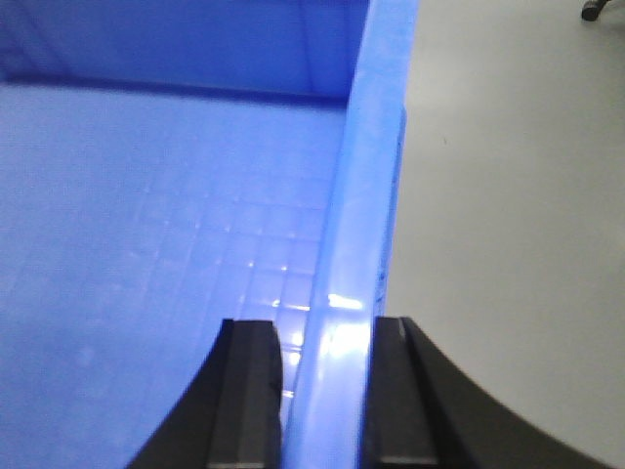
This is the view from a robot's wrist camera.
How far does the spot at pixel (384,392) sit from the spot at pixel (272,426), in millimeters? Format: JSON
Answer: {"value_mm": 21}
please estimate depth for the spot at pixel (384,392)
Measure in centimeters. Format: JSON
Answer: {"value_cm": 8.9}
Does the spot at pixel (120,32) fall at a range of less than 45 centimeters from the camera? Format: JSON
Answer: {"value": true}
